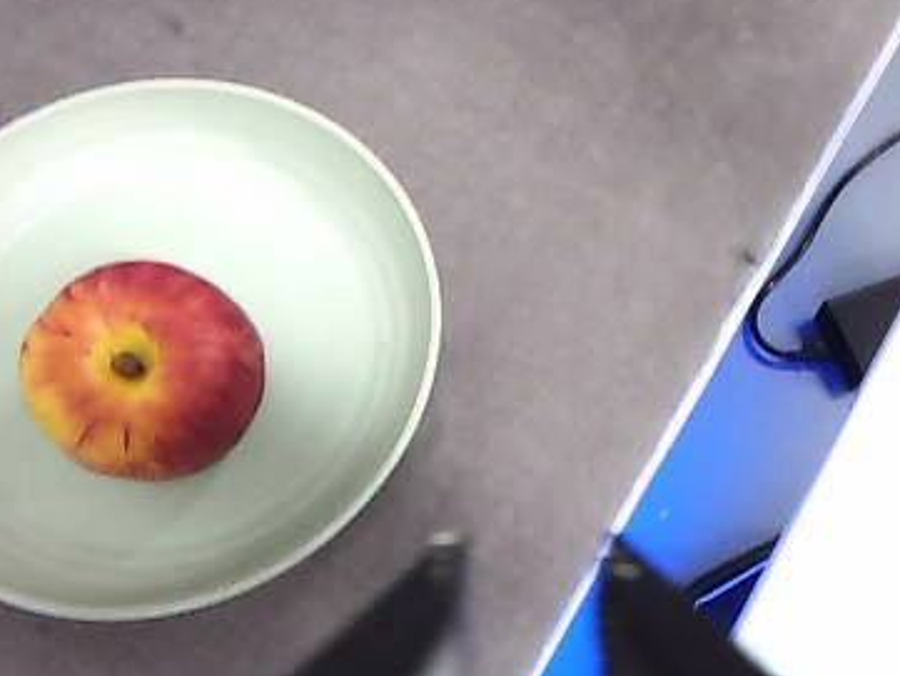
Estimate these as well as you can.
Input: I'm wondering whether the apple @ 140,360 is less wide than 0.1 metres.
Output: Yep.
